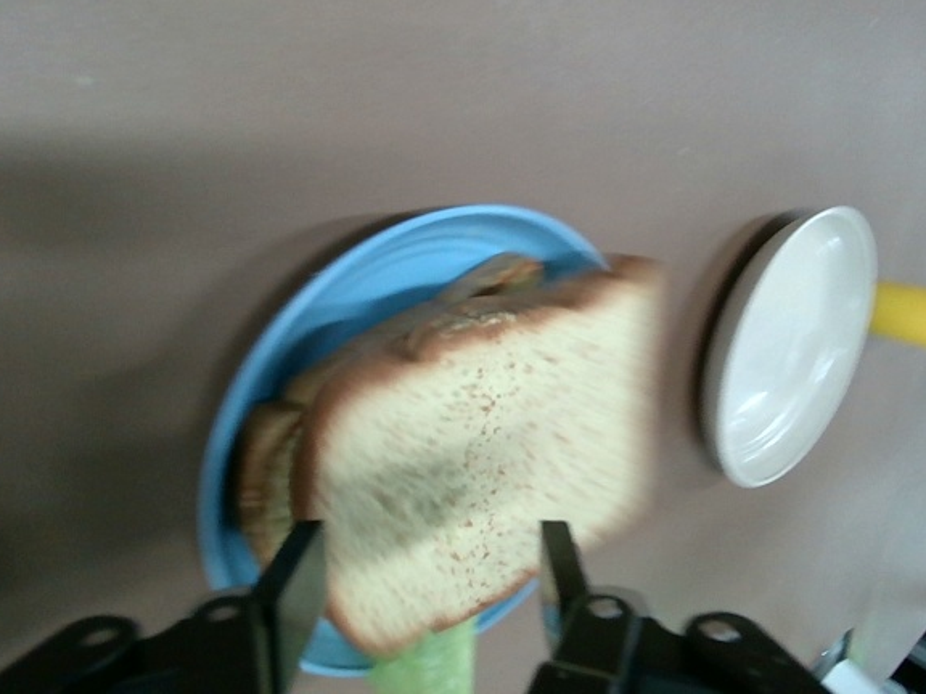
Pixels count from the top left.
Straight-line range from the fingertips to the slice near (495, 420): 6 centimeters.
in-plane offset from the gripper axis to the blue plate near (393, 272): 2 centimeters to the left and 7 centimeters up.
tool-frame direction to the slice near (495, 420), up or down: Up.
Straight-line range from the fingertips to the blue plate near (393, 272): 11 centimeters.
